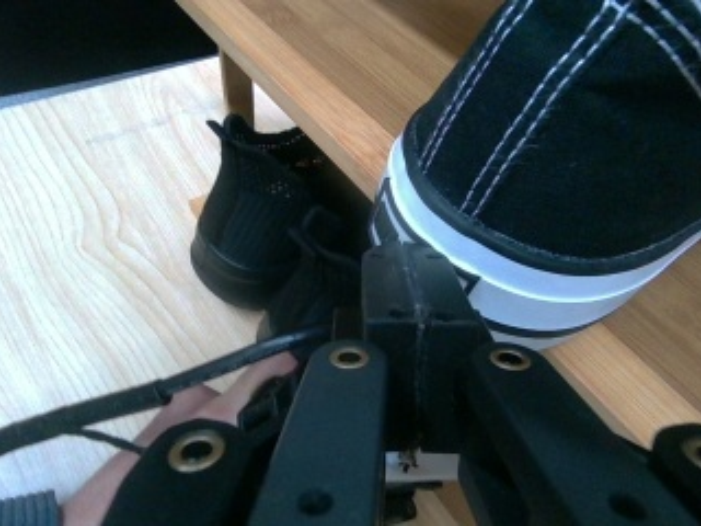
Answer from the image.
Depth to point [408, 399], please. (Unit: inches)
3 inches, roughly.
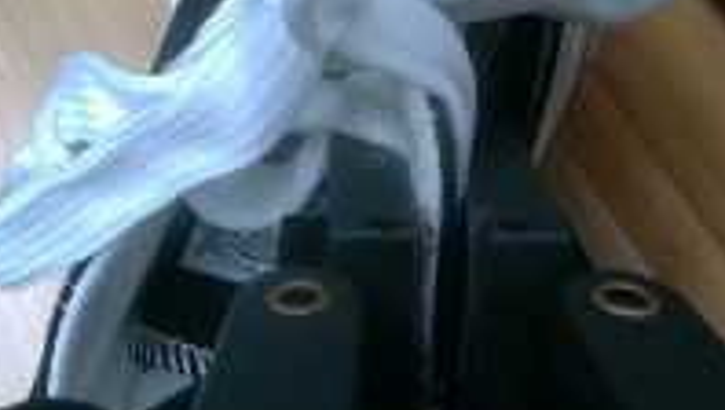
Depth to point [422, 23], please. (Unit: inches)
4 inches, roughly.
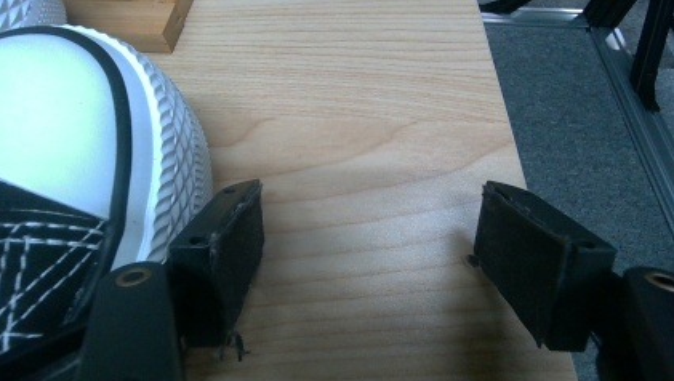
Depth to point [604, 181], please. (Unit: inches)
33 inches, roughly.
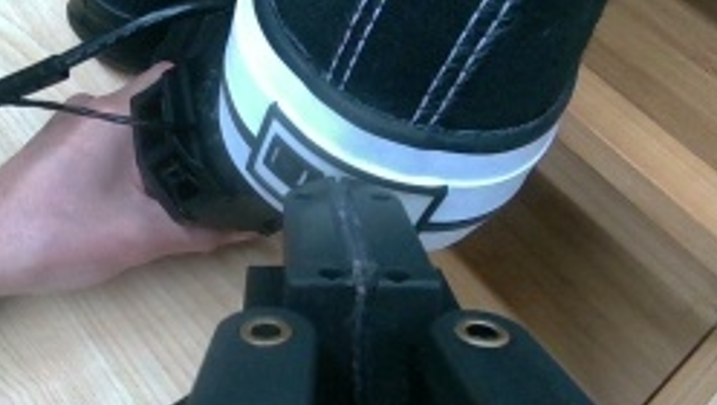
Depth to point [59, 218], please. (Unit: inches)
10 inches, roughly.
